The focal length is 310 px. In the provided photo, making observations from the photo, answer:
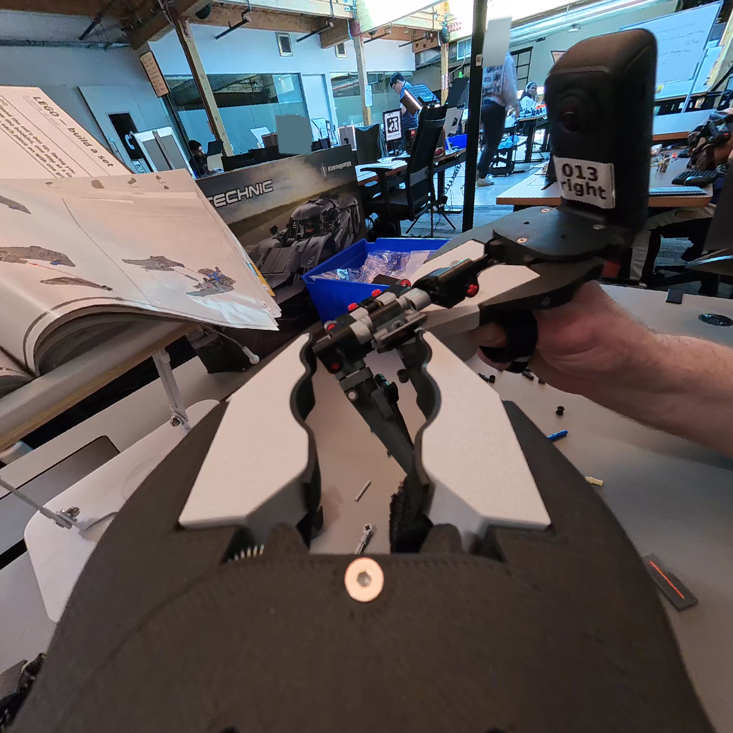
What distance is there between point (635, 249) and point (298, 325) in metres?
1.835

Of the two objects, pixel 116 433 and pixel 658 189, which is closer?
pixel 116 433

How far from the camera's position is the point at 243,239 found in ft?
1.489

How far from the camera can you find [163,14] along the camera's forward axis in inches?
186.92

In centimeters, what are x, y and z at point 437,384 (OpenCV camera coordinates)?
(2.3, 0.6, 9.9)

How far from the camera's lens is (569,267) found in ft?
0.564

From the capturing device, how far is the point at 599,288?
209 millimetres

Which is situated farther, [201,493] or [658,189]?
[658,189]

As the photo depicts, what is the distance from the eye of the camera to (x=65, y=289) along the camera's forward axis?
194 millimetres

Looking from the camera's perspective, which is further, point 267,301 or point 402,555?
point 267,301

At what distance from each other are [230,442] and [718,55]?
689.6cm

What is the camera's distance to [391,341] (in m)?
0.135

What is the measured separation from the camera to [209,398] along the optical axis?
0.462 meters

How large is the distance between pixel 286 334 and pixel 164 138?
109.7 cm

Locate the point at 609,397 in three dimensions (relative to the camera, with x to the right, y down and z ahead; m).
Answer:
(0.186, 0.024, 0.236)

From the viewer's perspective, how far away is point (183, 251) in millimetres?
336

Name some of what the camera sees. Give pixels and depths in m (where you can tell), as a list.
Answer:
- blue bin (345, 277)
- blue pin (557, 435)
- open instruction book (119, 257): 0.266 m

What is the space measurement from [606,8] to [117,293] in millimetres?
7514
